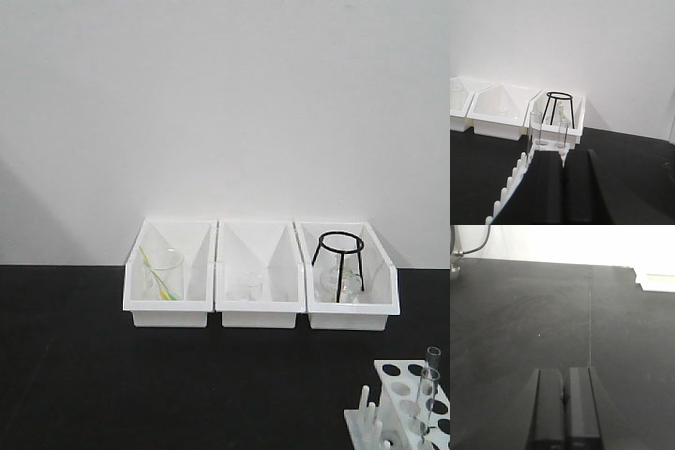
Q1. At what distance from the camera does pixel [496, 282] appear in inches? Reply in plain English.
A1. Roughly 24.5 in from the viewpoint.

Q2. How much farther into the scene does pixel [595, 288] lie than pixel [471, 432] in inches? Reply in plain English.
A2. The gap is 13.6 in.

Q3. Depth reading at pixel [627, 295] in inches? Reply in plain English.
A3. The depth is 22.5 in.

Q4. camera to pixel [642, 240] distance pls
Use inches. Reply in plain English.
A4. The depth is 28.3 in.

Q5. How much distance separates the camera from pixel [634, 438] in inches? Reply in plain English.
A5. I'd say 2.7 in.

Q6. I want to know how far pixel [636, 331] is from the camera. Use inches. Reply in plain English.
A6. Roughly 17.2 in.

